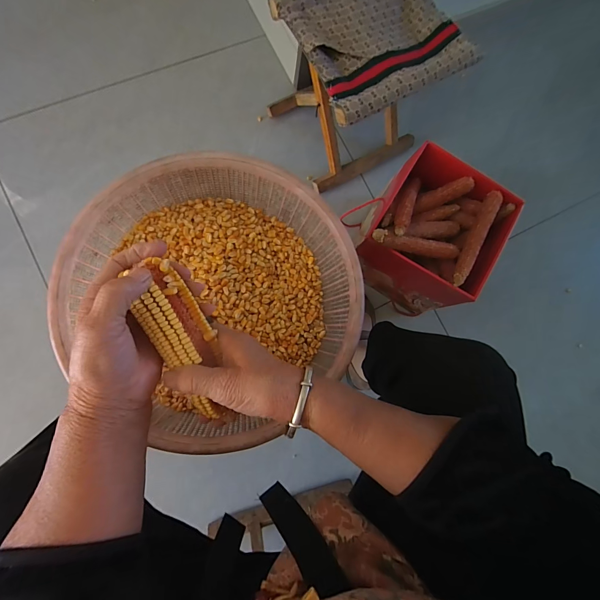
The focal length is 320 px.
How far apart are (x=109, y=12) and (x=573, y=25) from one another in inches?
50.23

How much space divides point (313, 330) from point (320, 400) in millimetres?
216

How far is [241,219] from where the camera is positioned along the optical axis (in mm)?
473

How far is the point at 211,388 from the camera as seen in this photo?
0.256 meters

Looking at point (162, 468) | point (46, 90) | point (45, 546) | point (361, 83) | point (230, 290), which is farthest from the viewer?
point (46, 90)

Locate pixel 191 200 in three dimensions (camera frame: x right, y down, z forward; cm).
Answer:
(-15.9, -14.5, 46.6)

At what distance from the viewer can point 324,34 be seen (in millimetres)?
566

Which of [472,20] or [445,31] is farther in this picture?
[472,20]

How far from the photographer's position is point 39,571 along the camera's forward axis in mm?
207

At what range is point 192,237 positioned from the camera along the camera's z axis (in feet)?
1.462

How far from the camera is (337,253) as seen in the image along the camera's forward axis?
1.427 feet

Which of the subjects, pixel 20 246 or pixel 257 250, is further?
pixel 20 246

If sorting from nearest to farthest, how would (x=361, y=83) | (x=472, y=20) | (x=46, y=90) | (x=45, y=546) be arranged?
(x=45, y=546) → (x=361, y=83) → (x=46, y=90) → (x=472, y=20)

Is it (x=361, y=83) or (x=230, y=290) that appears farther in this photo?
(x=361, y=83)

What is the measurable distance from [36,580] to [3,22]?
45.81 inches

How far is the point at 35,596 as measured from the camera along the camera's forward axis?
0.661 ft

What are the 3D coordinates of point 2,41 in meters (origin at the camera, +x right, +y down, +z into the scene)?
(-0.719, -0.624, 0.768)

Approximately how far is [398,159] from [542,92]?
0.532 m

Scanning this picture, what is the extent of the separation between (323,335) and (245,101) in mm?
680

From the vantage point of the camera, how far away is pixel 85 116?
0.764m

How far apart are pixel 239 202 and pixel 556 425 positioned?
4.320 ft

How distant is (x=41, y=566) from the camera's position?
20.9cm

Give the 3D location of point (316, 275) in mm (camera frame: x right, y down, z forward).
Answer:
(25, -38, 492)
